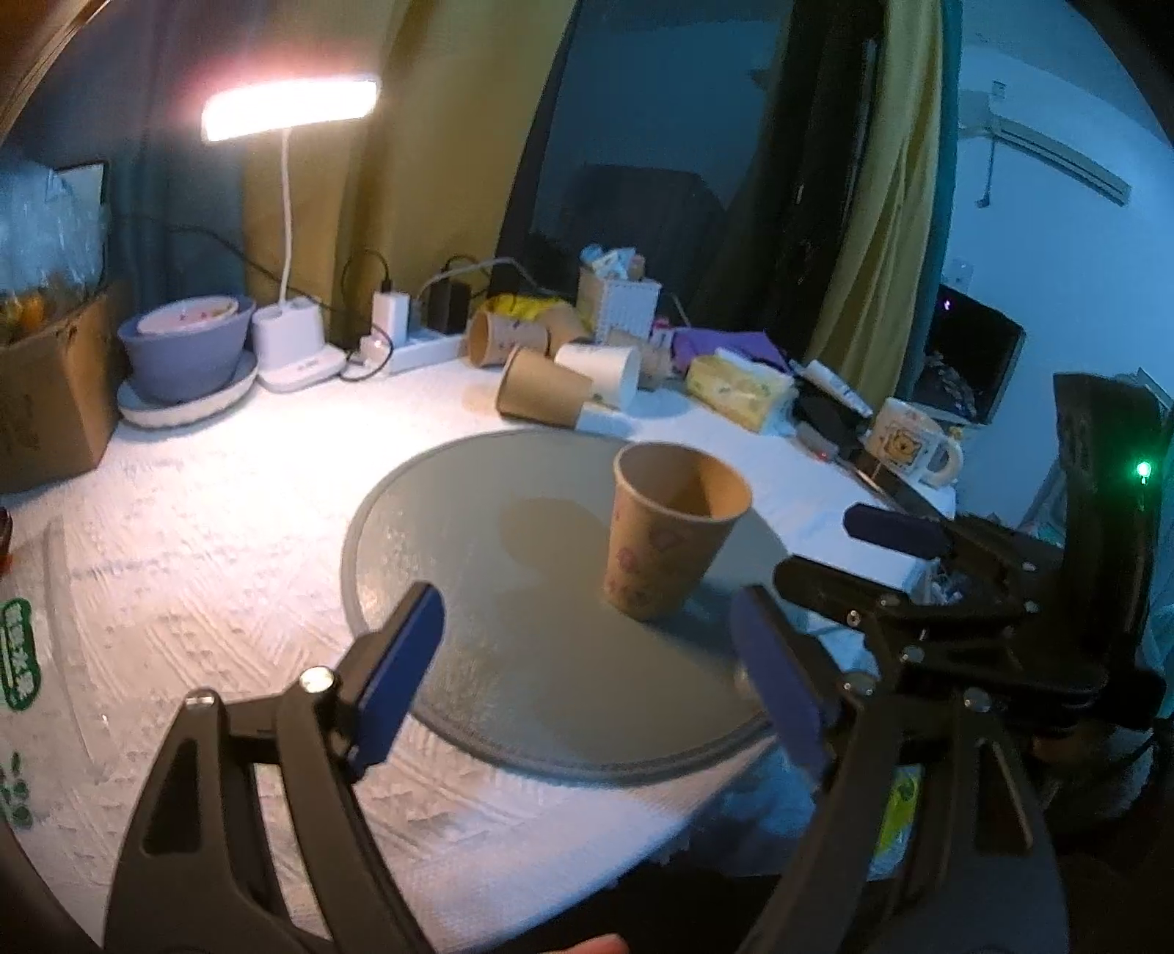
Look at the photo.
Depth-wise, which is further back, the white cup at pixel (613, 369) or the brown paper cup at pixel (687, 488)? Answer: white cup
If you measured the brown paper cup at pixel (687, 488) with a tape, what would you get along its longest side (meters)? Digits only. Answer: 0.093
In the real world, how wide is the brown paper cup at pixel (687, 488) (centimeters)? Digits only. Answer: 5.8
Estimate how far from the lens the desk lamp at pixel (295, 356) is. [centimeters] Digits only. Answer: 41.5
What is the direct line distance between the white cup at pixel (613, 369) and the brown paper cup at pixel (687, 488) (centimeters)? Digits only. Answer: 22.8
